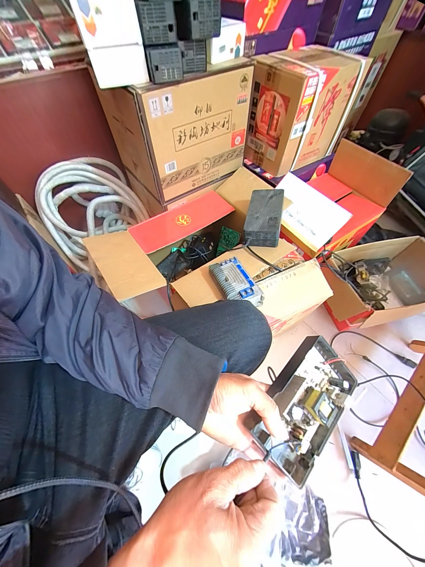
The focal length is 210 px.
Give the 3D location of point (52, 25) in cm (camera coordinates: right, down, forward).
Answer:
(-47.5, -76.6, 62.4)

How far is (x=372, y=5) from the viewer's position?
0.710 meters

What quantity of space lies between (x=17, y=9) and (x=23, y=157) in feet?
1.293

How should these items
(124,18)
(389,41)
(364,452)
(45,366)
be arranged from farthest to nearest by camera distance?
(389,41) > (364,452) > (124,18) > (45,366)

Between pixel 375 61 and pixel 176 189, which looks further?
pixel 375 61

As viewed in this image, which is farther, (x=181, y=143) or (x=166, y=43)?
(x=181, y=143)

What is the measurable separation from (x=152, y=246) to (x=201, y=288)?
23.5 cm

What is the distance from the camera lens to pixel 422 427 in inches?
25.89

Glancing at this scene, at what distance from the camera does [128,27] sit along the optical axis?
421 millimetres

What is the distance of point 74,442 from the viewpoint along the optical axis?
0.274 meters

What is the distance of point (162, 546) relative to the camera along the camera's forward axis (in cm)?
17.5

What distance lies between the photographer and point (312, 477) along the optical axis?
0.591 metres

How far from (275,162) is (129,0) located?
54.9 centimetres

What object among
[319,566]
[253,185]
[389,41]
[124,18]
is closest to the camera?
[124,18]

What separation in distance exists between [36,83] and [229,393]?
101.5cm

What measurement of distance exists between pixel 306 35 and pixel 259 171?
1.257 feet

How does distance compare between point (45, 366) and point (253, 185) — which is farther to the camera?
point (253, 185)

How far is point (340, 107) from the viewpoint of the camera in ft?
2.306

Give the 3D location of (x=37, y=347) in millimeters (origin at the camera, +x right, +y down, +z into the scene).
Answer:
(-225, 81, 269)

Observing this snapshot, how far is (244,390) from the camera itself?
24.9 centimetres

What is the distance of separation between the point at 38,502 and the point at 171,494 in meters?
0.188

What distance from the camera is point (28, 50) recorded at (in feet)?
1.974

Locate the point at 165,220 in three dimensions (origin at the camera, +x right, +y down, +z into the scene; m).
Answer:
(-0.169, -0.226, 0.754)
